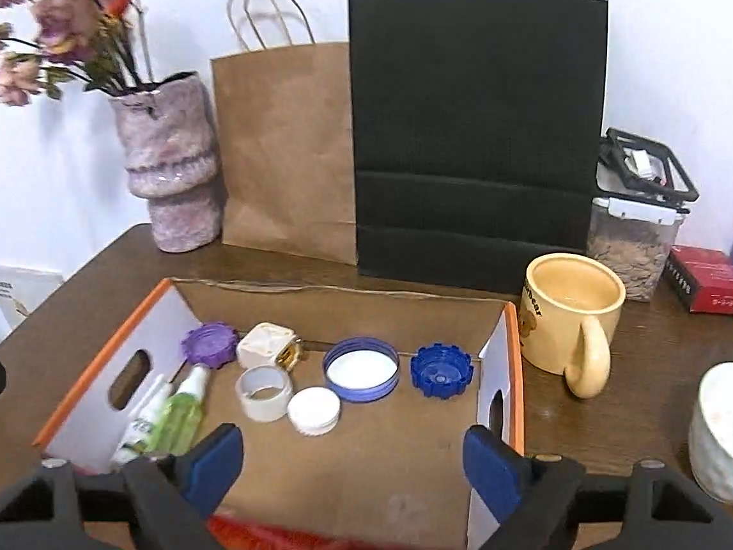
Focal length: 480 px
Between the claim that the yellow mug is further left than the blue toothed cap at (440, 368) and the claim that the blue toothed cap at (440, 368) is further left than the yellow mug, which is mistaken, the first claim or the second claim?
the first claim

Viewed in portrait after an anticlockwise quarter-turn, does the yellow mug lie toward the bottom or top?
top

